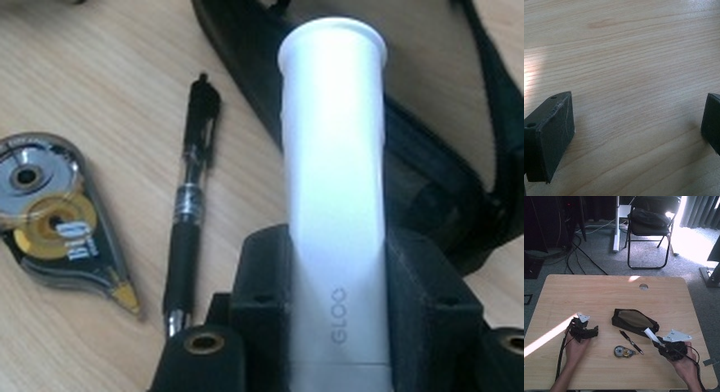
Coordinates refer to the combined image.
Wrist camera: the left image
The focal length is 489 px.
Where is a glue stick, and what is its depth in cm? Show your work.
Pixel: (336, 211)
Edge pixels: (289, 226), (383, 224)
Size in pixels = √((383 - 289)² + (226 - 224)²) = 94 px
True size ≈ 2.0 cm
Depth = focal length · true size / size in pixels = 489 · 2.0 / 94 = 10.4 cm
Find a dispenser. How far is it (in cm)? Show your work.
Pixel: (48, 218)
Edge pixels: (11, 252), (101, 212)
Size in pixels = √((101 - 11)² + (252 - 212)²) = 98 px
True size ≈ 3.6 cm
Depth = focal length · true size / size in pixels = 489 · 3.6 / 98 = 18.0 cm
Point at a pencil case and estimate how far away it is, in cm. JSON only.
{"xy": [484, 169], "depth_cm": 15.5}
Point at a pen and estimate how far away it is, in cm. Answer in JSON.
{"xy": [189, 207], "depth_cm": 19.9}
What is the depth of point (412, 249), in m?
0.094
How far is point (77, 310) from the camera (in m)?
0.186
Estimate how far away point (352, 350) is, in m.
0.093
